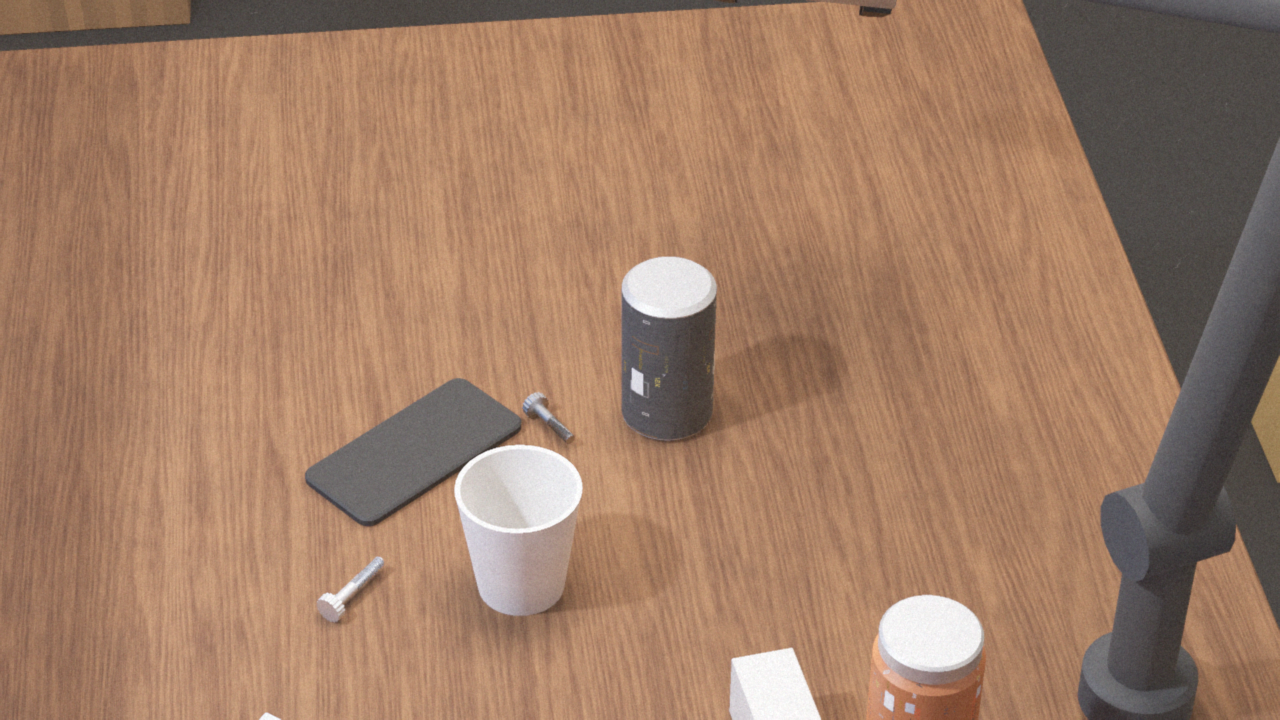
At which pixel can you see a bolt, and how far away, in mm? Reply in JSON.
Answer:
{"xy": [540, 410], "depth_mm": 1952}

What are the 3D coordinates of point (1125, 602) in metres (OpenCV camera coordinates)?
(0.301, 0.150, 1.686)

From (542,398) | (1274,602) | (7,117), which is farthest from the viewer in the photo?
(1274,602)

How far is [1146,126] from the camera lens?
11.650 feet

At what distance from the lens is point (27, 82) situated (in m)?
2.281

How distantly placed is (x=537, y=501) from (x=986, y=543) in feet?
1.022

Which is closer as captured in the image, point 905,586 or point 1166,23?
point 905,586

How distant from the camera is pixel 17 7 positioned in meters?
3.664

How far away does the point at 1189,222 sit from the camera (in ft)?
11.142

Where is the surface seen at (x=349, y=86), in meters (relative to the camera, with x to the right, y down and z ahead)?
(-0.243, -0.229, 2.280)

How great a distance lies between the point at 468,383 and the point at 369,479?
4.77 inches

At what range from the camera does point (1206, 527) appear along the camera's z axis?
5.352ft

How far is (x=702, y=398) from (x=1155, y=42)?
6.371 feet

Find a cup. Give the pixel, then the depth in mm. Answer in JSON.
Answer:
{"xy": [519, 502], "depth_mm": 1832}

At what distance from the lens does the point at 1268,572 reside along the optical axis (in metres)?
2.929

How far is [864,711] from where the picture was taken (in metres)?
1.753

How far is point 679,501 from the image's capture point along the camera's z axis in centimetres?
190.0

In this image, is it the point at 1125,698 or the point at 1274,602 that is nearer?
the point at 1125,698

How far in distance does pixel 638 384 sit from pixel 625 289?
0.240 feet
